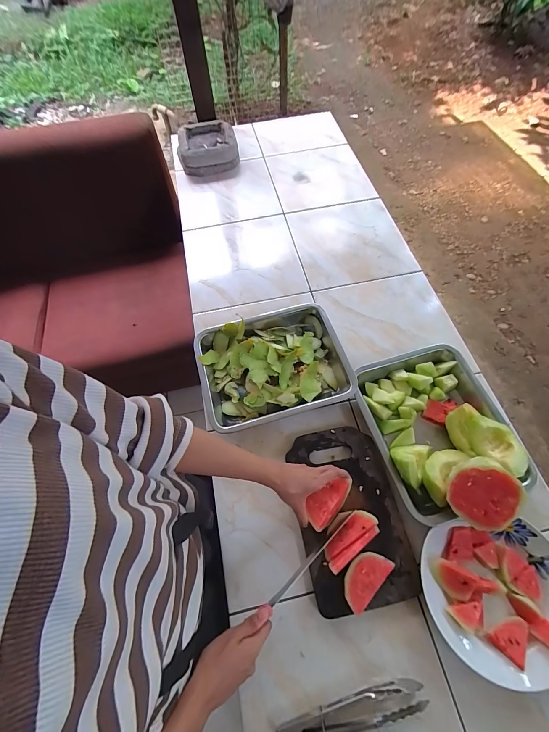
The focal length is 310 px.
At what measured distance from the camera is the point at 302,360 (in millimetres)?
678

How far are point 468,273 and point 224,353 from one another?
1901mm

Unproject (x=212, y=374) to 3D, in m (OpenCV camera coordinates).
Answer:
(-0.137, 0.018, 0.680)

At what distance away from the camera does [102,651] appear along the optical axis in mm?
198

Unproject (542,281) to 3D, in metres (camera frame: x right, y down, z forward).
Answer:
(1.605, -0.507, 1.856)

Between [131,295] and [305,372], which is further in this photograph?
[131,295]

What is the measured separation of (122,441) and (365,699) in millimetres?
499

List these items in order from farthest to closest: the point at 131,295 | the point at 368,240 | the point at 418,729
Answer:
the point at 131,295, the point at 368,240, the point at 418,729

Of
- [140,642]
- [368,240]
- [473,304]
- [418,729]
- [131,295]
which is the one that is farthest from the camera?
[473,304]

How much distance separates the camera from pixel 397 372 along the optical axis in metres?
0.646

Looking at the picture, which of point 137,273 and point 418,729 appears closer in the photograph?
point 418,729

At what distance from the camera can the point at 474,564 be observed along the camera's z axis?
19.58 inches

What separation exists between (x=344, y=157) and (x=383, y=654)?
1.248 meters

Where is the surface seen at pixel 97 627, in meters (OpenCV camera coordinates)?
(-0.113, 0.166, 0.197)

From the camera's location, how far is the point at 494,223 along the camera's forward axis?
2.082m

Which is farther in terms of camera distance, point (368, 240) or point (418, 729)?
point (368, 240)

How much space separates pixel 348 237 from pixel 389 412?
512mm

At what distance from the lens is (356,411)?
25.34 inches

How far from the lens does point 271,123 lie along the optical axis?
1.104 m

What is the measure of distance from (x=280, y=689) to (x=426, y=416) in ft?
1.660

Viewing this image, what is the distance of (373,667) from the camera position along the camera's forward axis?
454 millimetres

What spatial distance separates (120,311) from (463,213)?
2.275 meters

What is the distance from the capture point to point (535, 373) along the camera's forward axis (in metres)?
1.627
